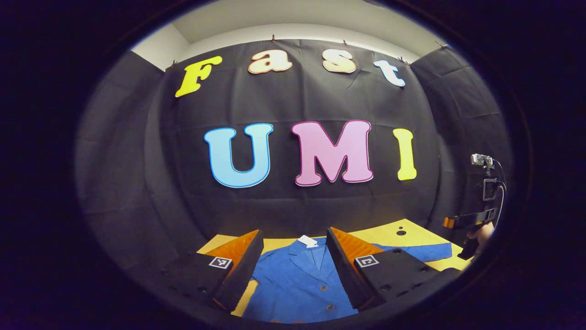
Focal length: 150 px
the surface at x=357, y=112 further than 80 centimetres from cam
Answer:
No.
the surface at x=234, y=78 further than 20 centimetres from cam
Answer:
Yes.
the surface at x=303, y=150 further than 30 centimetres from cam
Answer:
Yes.
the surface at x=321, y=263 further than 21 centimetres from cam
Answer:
Yes.
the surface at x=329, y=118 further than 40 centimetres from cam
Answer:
Yes.
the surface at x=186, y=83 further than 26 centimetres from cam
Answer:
Yes.
